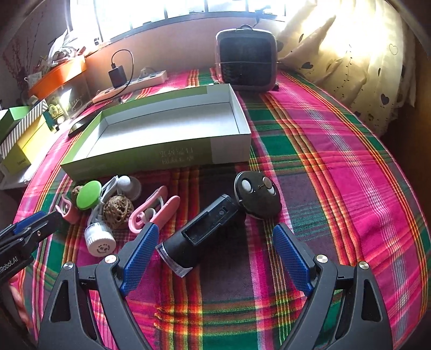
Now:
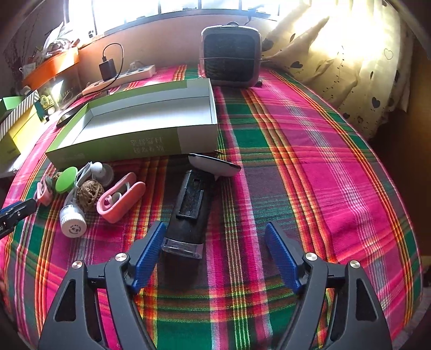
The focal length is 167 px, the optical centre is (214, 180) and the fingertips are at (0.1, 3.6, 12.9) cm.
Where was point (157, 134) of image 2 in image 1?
[189, 145]
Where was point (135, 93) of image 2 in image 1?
[152, 101]
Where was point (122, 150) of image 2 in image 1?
[148, 161]
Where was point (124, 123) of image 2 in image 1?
[144, 132]
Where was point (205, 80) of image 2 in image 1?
[225, 85]
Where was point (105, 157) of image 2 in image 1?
[130, 169]
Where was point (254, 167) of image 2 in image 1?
[287, 176]
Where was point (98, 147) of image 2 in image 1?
[120, 158]
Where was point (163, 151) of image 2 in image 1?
[193, 161]
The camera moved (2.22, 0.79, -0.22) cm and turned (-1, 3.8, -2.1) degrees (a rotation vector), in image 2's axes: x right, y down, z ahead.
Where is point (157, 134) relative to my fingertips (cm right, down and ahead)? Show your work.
Same point in image 1: (189, 145)
Lens distortion: too large to triangulate
Depth ≈ 14.6 cm
Right of the camera ≈ -5.3 cm
Down from the camera ≈ -4.3 cm
Offset = (right, down, depth) − fingertips = (-5.3, -4.3, 14.6) − (0.1, 3.6, 12.9) = (-5.4, -7.9, 1.7) cm
Between the fingers? no
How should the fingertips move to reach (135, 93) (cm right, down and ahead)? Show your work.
Same point in image 1: (152, 101)
Lens distortion: too large to triangulate
Depth ≈ 23.5 cm
Right of the camera ≈ -13.5 cm
Down from the camera ≈ -15.0 cm
Offset = (right, down, depth) − fingertips = (-13.5, -15.0, 23.5) − (0.1, 3.6, 12.9) = (-13.6, -18.6, 10.6) cm
Between the fingers? no
